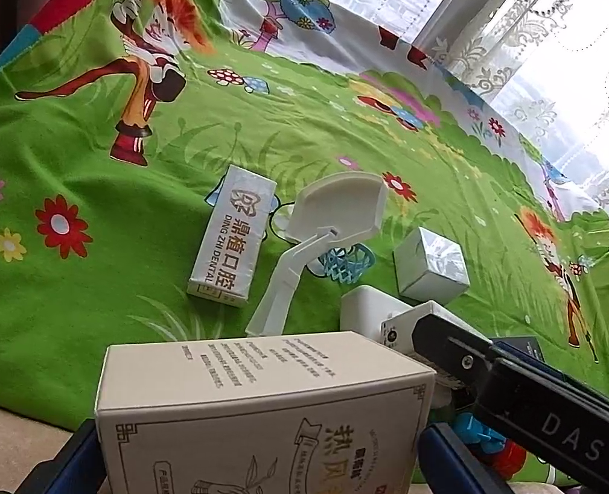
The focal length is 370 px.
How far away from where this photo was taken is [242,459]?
0.080 m

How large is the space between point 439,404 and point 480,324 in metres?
0.113

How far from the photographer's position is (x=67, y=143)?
6.98 inches

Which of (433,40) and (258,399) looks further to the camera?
(433,40)

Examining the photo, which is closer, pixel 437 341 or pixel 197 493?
pixel 197 493

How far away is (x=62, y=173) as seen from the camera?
175 millimetres

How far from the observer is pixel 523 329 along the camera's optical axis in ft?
1.057

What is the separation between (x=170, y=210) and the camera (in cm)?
20.3

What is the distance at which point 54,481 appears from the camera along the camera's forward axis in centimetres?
5.8

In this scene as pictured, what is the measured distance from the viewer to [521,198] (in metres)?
0.557

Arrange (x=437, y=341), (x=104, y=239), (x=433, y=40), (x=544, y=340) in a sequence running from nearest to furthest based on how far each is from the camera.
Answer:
(x=437, y=341)
(x=104, y=239)
(x=544, y=340)
(x=433, y=40)

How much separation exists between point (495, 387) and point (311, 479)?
62mm

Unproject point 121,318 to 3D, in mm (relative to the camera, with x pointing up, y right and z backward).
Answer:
(-32, -87, -160)

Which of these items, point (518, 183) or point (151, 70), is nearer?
point (151, 70)

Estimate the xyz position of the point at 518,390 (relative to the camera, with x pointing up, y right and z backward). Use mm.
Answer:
(-40, 67, -94)

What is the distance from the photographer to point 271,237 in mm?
231

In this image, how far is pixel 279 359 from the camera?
109 millimetres

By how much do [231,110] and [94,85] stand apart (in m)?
0.126

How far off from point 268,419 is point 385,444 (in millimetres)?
40

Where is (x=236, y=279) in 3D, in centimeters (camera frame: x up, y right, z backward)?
(-1.6, -3.4, -18.4)

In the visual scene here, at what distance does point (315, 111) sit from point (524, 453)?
1.147 ft

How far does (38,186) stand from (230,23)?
1.245ft

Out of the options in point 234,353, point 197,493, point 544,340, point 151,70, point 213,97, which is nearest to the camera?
point 197,493
